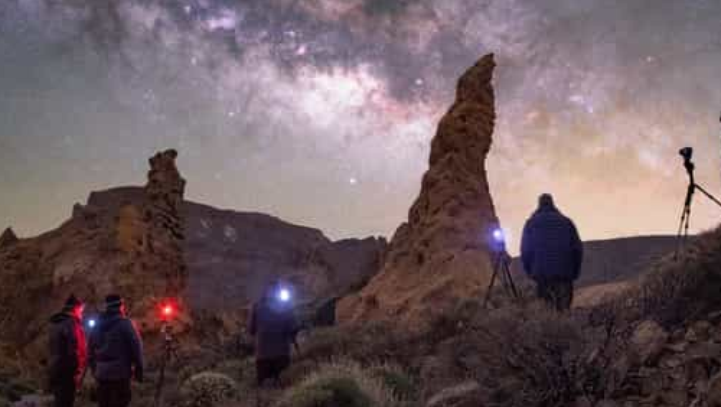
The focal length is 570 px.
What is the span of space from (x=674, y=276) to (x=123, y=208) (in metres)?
28.7

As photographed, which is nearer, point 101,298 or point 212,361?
point 212,361

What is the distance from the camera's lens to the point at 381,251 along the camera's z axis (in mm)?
32981

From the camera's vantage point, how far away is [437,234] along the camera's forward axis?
834 inches

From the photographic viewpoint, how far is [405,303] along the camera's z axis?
19397 millimetres

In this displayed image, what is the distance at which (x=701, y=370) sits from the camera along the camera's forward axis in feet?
12.8

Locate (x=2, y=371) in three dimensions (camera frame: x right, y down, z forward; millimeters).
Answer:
(-17274, 8121, 27625)

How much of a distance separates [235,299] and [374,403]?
75.4 metres

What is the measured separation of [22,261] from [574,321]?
119 feet

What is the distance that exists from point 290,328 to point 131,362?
294 cm

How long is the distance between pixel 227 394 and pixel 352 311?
923 centimetres

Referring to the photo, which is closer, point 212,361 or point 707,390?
point 707,390

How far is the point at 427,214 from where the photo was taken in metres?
22.4

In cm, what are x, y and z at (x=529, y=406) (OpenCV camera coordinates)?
(127, 152, 421)

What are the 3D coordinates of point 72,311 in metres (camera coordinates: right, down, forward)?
(-5.01, 1.88, 10.01)

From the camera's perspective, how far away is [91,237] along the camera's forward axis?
112ft

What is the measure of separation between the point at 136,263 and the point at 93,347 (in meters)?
20.7

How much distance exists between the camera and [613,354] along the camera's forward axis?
14.8 ft

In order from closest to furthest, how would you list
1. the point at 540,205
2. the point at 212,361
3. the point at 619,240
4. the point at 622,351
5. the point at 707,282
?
the point at 622,351, the point at 707,282, the point at 540,205, the point at 212,361, the point at 619,240

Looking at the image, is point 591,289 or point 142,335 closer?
point 591,289

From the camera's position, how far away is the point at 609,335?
4644mm

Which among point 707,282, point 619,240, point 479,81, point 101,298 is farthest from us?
point 619,240

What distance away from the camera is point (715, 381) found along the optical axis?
3.39 m
